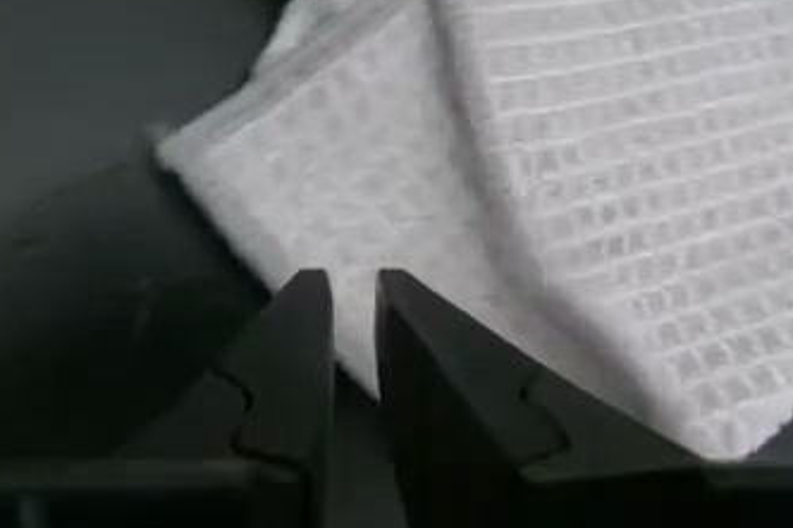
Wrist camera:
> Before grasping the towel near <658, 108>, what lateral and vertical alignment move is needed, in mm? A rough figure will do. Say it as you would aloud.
seventy-one millimetres right, eleven millimetres up
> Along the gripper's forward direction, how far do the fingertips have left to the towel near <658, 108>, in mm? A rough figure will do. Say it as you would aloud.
sixty-six millimetres
